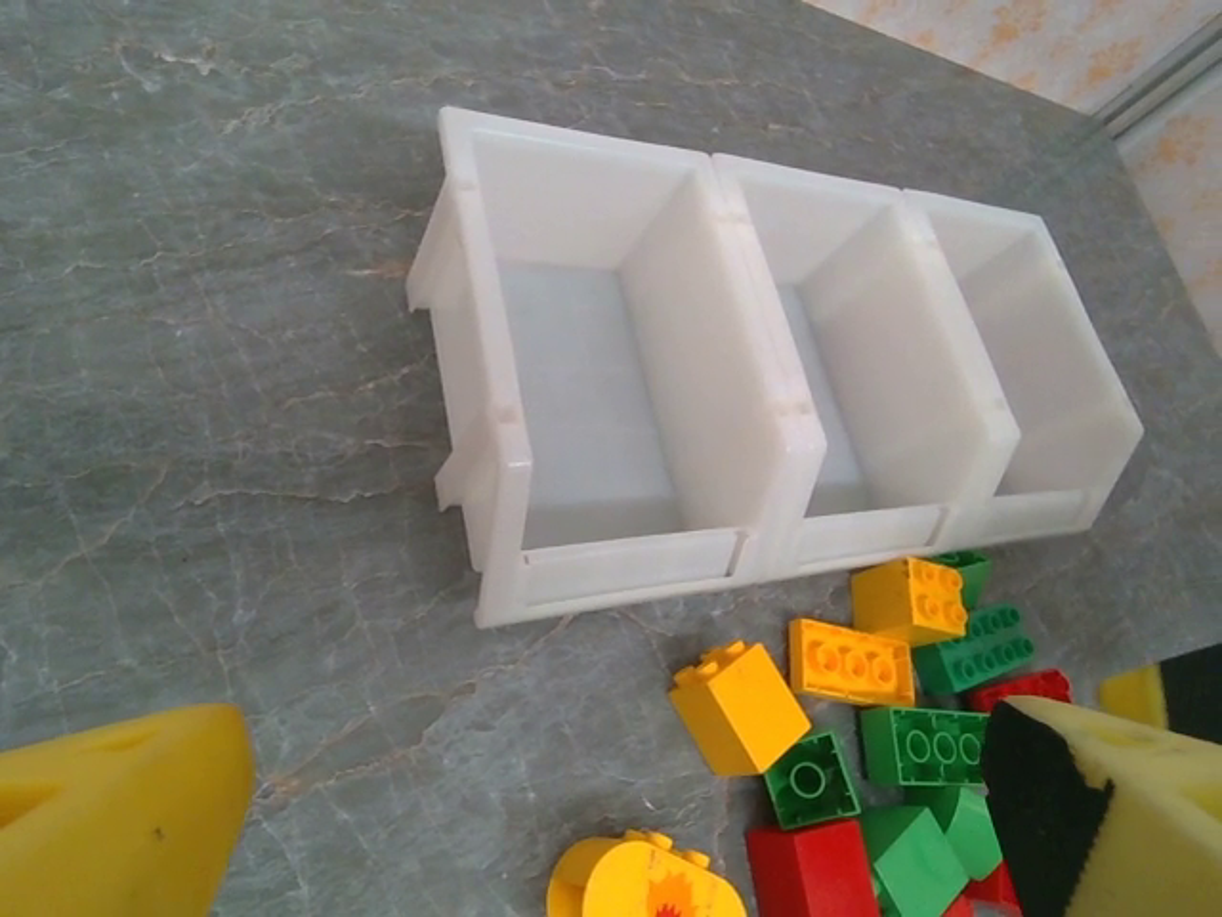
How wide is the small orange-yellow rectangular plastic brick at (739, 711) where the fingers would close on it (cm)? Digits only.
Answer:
4.2
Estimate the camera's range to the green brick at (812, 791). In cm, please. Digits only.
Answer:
29.6
